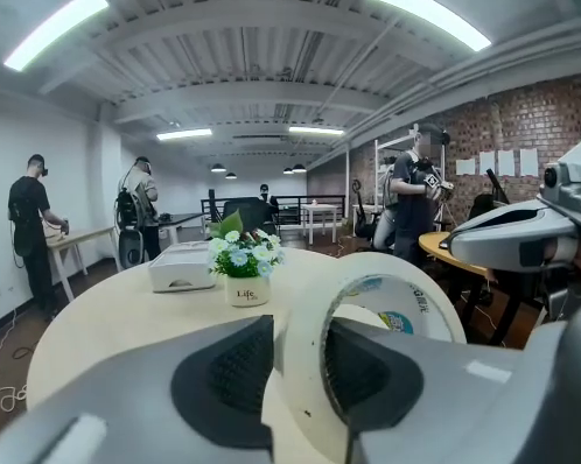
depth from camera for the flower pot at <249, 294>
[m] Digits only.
0.401
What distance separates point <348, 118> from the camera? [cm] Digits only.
371.7
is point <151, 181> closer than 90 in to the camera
yes
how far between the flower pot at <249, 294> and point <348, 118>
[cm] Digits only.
468.4
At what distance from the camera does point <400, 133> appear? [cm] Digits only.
277.2
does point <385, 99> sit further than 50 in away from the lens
yes
